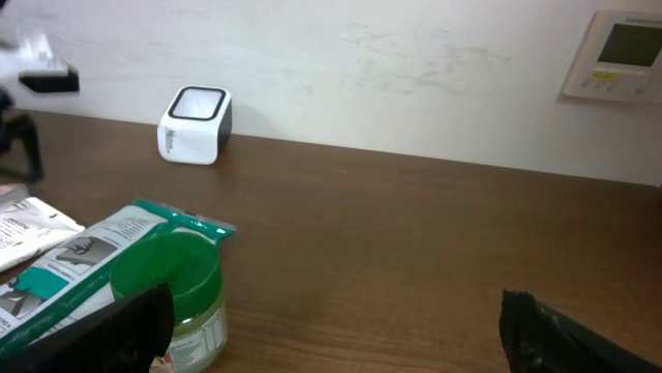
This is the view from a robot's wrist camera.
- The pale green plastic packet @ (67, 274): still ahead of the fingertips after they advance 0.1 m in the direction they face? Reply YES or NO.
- YES
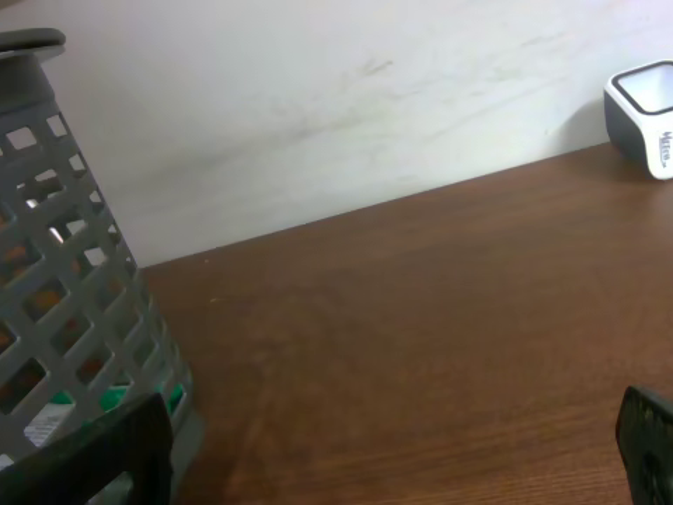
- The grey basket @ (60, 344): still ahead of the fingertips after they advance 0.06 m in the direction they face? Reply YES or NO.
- YES
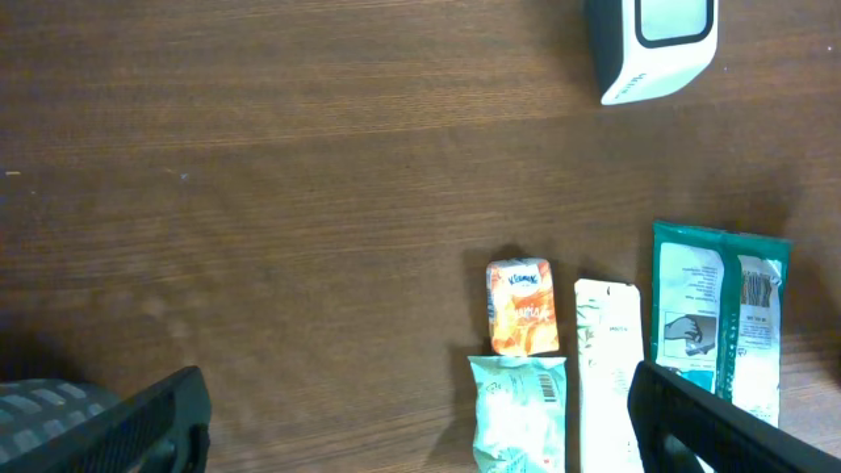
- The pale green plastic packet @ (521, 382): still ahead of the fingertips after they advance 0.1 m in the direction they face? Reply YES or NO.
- YES
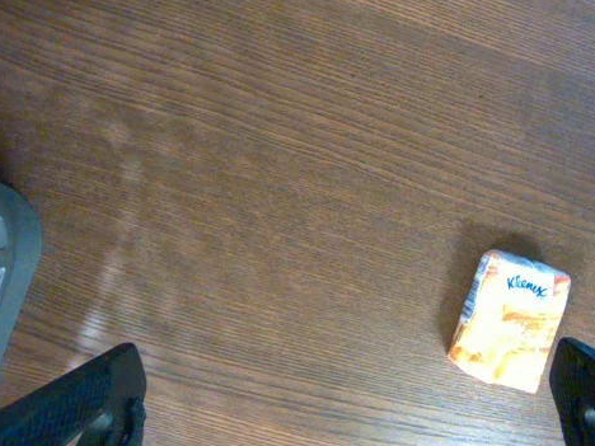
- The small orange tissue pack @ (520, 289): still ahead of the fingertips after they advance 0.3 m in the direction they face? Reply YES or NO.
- NO
